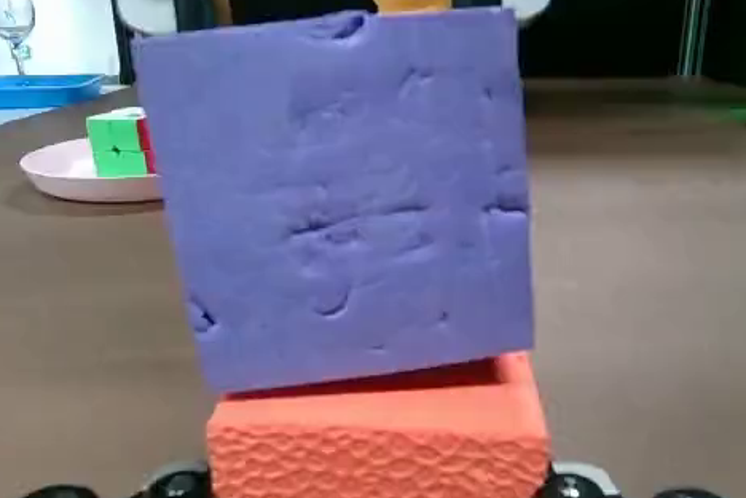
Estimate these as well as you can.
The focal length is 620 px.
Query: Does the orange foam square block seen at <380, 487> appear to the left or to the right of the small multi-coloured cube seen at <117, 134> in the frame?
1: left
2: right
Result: 2: right
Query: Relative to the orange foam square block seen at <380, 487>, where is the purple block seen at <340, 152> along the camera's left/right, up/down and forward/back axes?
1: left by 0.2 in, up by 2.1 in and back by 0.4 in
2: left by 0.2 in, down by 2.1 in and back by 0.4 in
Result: 1: left by 0.2 in, up by 2.1 in and back by 0.4 in
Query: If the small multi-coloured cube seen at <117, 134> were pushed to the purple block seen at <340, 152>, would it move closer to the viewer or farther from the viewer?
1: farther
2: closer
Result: 2: closer
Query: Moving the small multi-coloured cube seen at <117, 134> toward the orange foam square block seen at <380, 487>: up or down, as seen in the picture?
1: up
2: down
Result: 2: down
